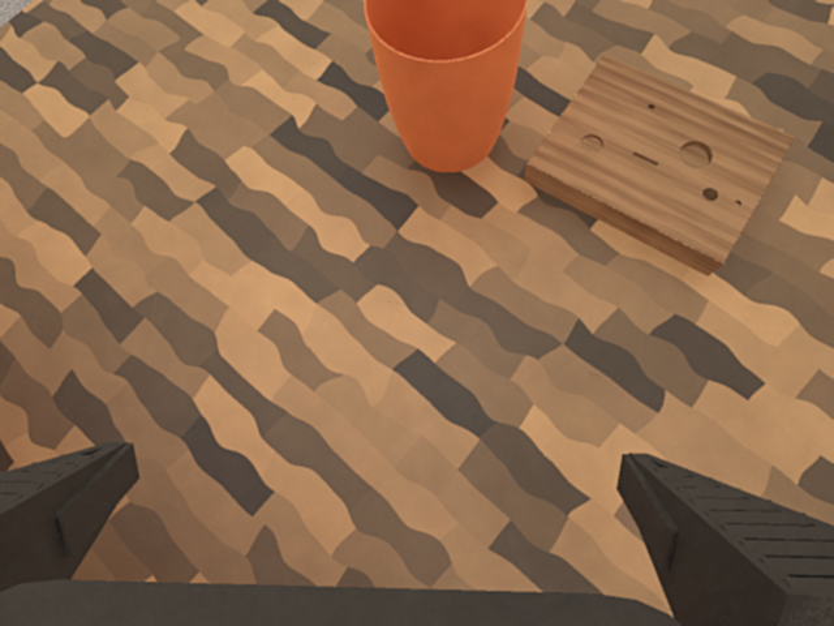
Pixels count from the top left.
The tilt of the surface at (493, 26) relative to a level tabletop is 87°.
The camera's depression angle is 72°.
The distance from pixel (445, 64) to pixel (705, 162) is 8.4 in.
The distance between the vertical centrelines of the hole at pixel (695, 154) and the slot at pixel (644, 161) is 1.5 in.
